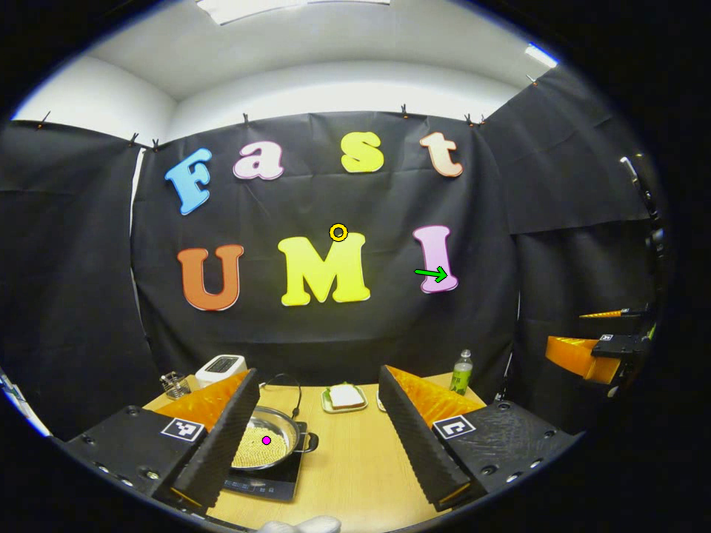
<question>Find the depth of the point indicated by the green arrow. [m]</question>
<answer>0.89</answer>
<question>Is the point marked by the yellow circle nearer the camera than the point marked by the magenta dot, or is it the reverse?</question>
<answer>point marked by the magenta dot</answer>
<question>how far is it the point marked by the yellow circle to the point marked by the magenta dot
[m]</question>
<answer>0.80</answer>
